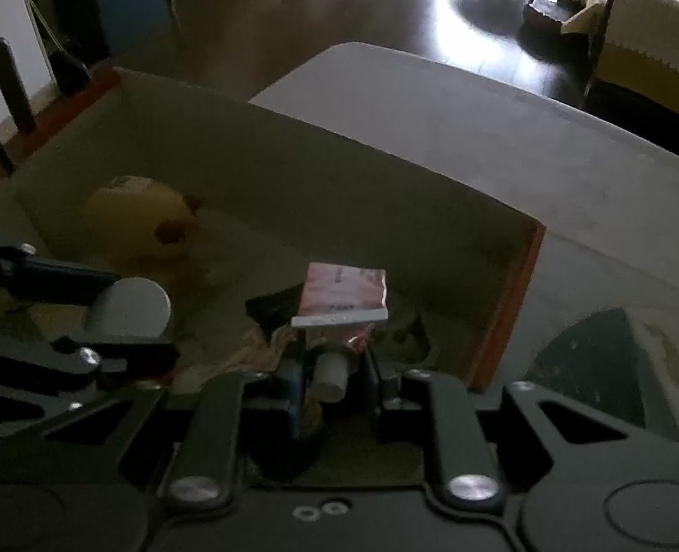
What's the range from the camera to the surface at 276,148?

Approximately 0.25 m.

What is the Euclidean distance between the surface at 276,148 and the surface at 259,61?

Approximately 1.76 m.

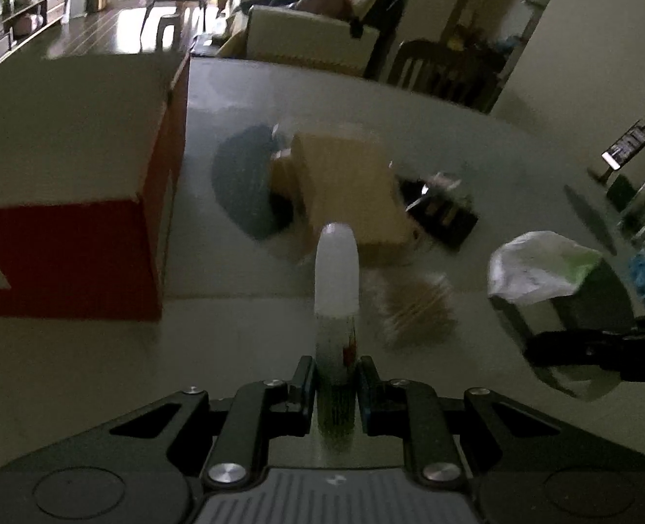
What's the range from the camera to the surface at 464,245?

Approximately 0.36 m.

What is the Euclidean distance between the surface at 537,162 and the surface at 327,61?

Approximately 1.50 m.

